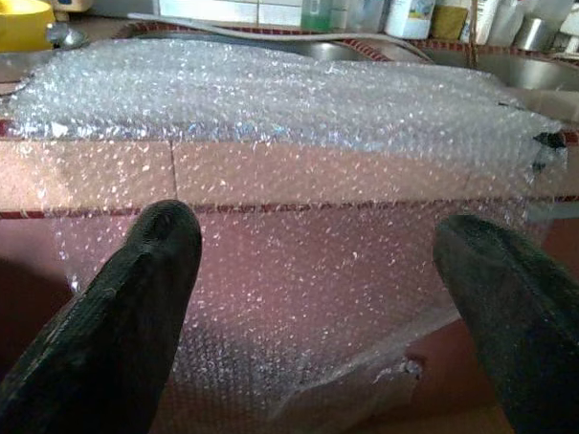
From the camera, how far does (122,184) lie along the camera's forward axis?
311 millimetres

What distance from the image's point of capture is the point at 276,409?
1.740ft

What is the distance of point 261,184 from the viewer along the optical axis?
33.1 cm

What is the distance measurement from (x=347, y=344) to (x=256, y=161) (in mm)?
292

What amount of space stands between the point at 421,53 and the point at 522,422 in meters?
0.789

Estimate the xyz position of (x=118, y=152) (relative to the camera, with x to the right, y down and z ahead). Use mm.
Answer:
(-130, -49, 294)

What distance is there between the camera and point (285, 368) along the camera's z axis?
1.587 feet

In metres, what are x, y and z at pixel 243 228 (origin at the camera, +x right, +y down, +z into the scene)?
(-0.042, 0.011, 0.356)

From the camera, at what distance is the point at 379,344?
1.695 ft

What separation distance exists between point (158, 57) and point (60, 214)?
172 millimetres

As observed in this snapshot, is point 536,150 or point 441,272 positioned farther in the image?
point 536,150

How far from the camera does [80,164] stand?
296mm

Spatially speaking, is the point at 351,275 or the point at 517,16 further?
the point at 517,16

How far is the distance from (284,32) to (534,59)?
1.783ft

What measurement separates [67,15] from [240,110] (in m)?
0.463

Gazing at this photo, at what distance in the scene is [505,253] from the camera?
7.6 centimetres

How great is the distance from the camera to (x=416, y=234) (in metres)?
0.408

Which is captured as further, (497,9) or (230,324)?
(497,9)

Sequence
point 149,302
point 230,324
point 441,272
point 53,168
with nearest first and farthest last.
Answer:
point 149,302, point 441,272, point 53,168, point 230,324

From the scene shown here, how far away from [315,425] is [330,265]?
347 mm

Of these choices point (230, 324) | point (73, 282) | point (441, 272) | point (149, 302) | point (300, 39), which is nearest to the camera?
point (149, 302)

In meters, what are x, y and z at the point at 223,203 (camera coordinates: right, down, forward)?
(-0.057, -0.012, 0.337)

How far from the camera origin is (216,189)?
328 mm
